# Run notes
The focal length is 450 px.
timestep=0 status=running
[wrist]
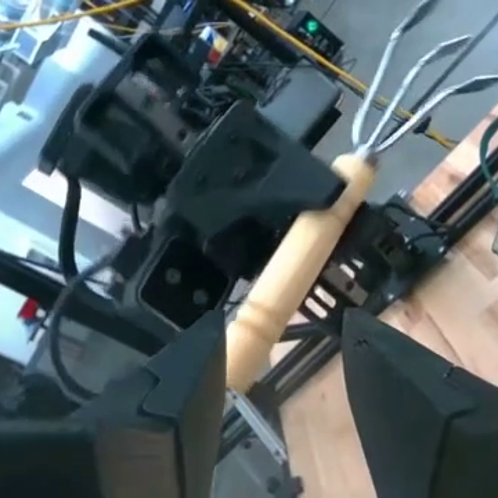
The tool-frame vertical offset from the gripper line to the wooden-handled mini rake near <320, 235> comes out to 0.2 inches up.
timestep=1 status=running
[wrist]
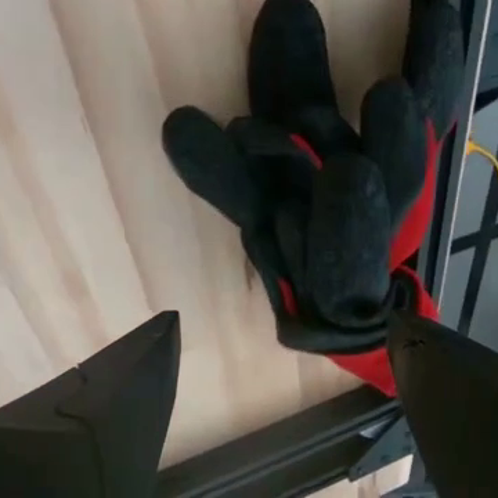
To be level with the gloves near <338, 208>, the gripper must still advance 1.6 inches.
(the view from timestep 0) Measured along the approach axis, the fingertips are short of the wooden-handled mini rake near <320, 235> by 2.1 inches.
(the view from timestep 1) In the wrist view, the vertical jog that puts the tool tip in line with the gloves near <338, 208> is 0.7 inches up.
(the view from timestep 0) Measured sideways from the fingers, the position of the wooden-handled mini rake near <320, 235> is 0.6 inches right.
